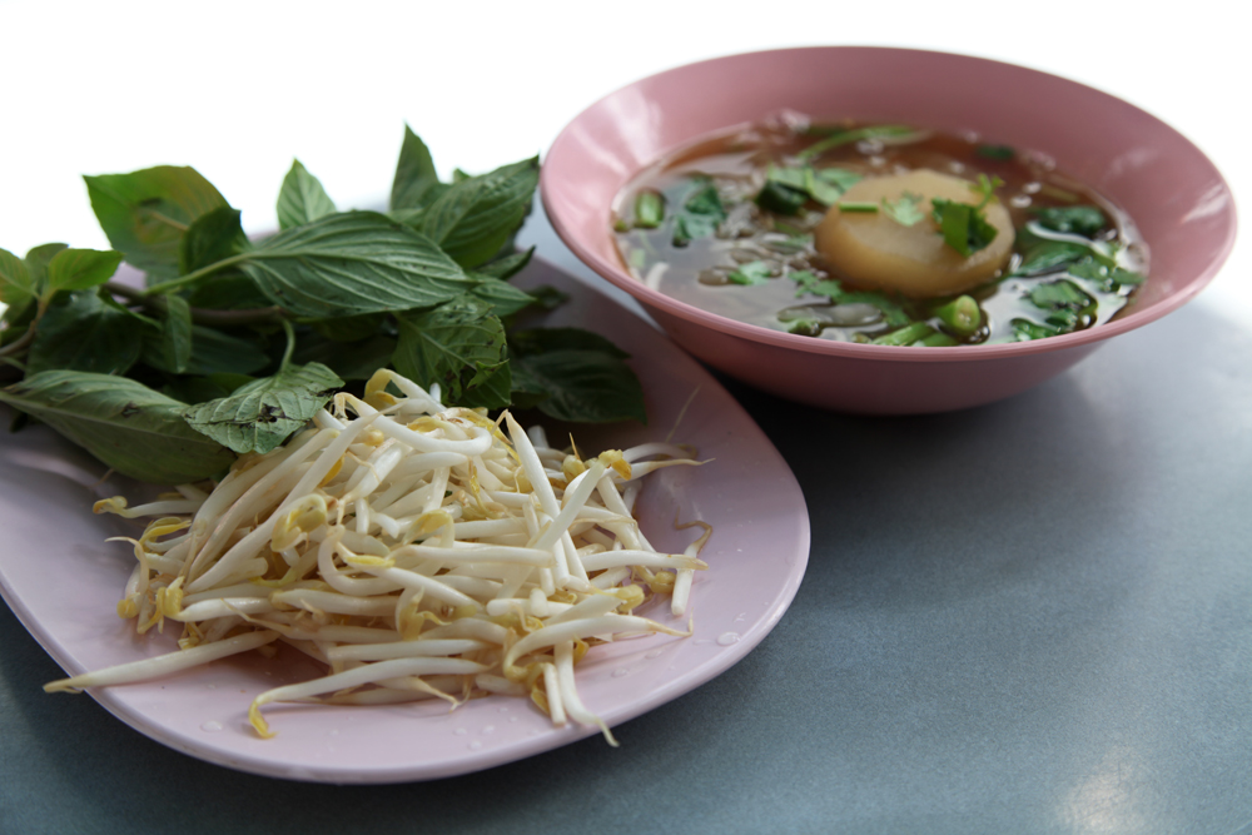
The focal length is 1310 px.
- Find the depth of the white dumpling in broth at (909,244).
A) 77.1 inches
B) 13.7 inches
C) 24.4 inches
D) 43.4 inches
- B)
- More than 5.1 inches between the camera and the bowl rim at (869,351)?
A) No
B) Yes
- B)
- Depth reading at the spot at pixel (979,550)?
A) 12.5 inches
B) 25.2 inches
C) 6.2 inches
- A)
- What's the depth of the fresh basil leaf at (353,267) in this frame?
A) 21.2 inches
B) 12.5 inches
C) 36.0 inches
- B)
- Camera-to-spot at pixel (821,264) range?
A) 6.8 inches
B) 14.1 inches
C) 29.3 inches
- B)
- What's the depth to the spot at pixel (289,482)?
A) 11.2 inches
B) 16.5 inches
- A)
